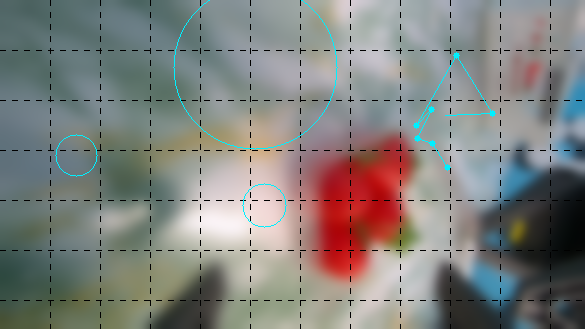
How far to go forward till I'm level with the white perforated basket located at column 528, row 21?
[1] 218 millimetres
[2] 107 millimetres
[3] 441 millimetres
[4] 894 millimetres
1

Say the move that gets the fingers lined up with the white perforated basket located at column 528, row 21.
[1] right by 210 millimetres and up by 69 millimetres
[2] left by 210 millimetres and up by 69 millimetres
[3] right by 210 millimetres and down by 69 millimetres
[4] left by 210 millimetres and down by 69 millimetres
1

